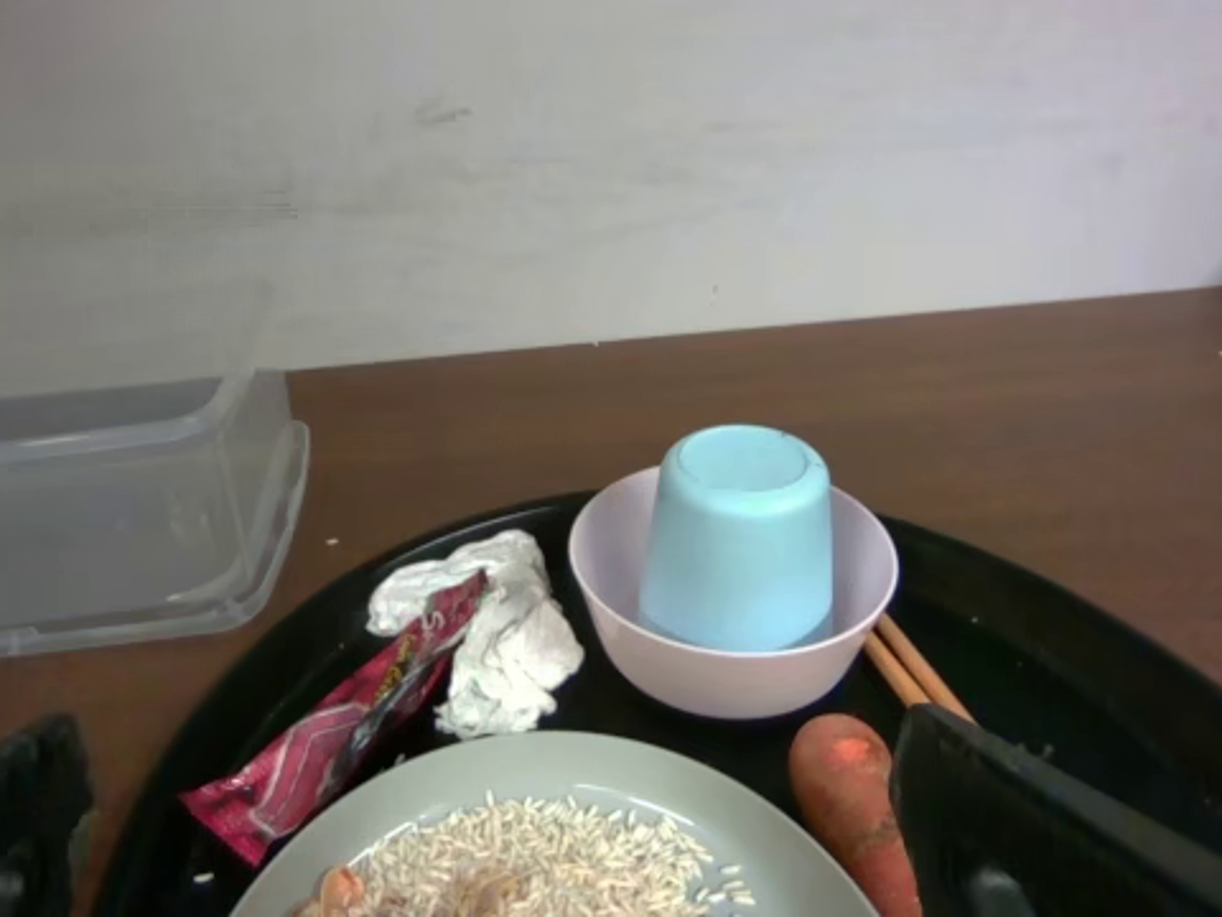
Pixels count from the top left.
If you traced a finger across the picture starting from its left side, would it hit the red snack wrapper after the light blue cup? no
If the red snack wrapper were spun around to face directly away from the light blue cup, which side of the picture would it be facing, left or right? left
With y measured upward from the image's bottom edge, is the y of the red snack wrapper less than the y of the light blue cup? yes
